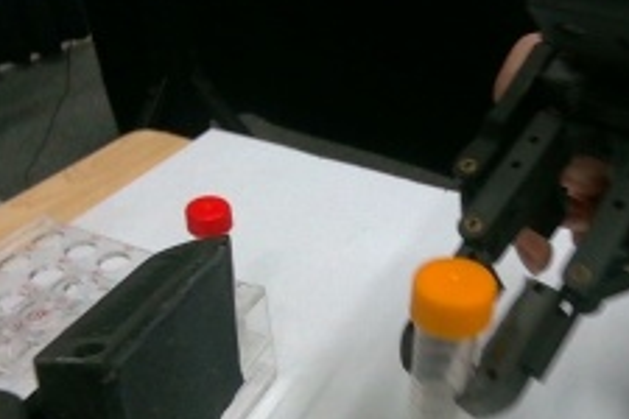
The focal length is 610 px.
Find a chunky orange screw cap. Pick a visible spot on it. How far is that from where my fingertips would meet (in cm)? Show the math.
Where the fingertips would meet: at (466, 287), depth ≈ 11.2 cm
Chunky orange screw cap: at (454, 297), depth ≈ 14.3 cm
Ahead = object depth − fingertip depth = 14.3 − 11.2 = 3.1 cm
Right of the fingertips ≈ 0.0 cm
Down from the fingertips ≈ 0.4 cm
Total distance = √(ahead² + right² + down²) = √(3.1² + 0.0² + 0.4²) = 3.1 cm
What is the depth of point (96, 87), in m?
2.10
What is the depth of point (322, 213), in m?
0.50
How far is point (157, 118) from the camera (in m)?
1.51
